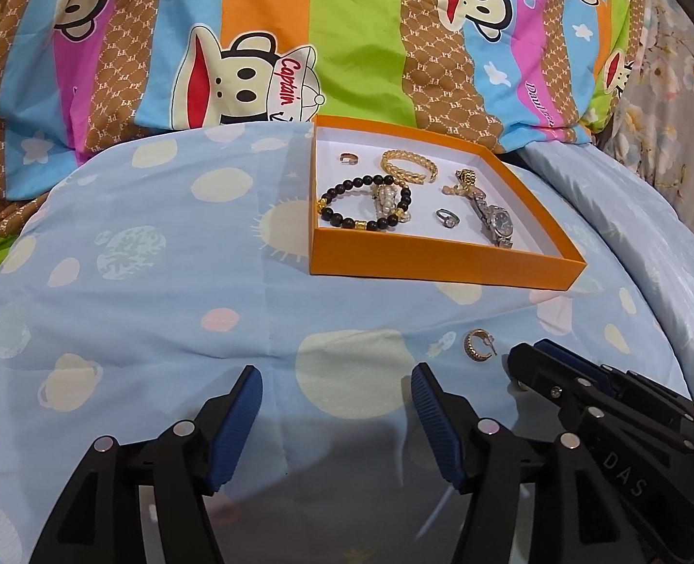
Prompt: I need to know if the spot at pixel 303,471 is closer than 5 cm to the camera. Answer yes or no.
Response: no

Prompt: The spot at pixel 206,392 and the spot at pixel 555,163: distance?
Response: 508 mm or so.

